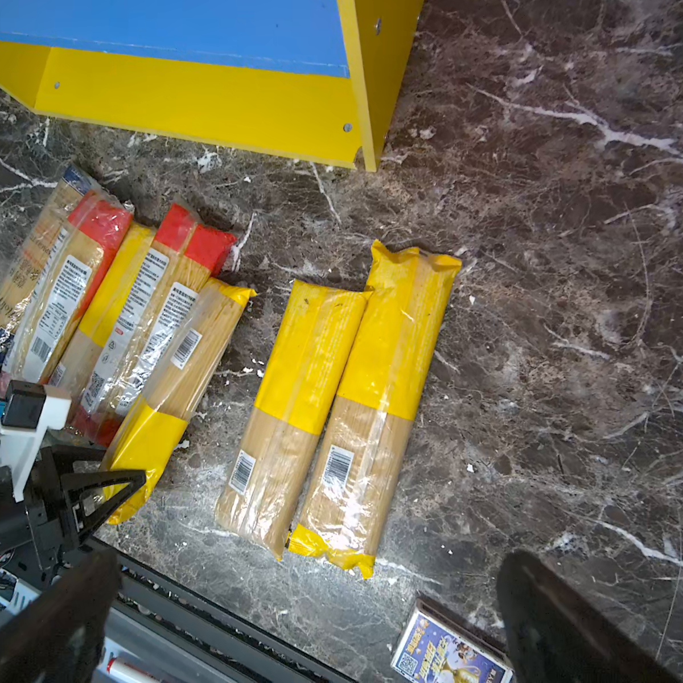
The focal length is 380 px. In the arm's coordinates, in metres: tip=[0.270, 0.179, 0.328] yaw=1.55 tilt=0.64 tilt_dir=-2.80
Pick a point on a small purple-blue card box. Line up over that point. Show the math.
Small purple-blue card box: at (449, 656)
Spot straight below the gripper: (382, 449)
Offset right in the image ≈ 0.058 m
Offset up in the image ≈ -0.175 m
Image right, in the arm's axes = (cos(yaw), sin(yaw)) = (cos(1.55), sin(1.55)) = (0.021, 1.000)
Image up, in the arm's axes = (-sin(yaw), cos(yaw)) = (-1.000, 0.021)
Move = offset right * image right + offset up * image up = 0.058 * (0.021, 1.000) + (-0.175) * (-1.000, 0.021) = (0.176, 0.054) m
Goal = tip + move = (0.270, 0.179) + (0.176, 0.054) = (0.446, 0.233) m
Distance to move = sqrt(0.176^2 + 0.054^2) = 0.184 m
Lined up before the move (within 0.02 m)? 0.184 >= 0.02, so no
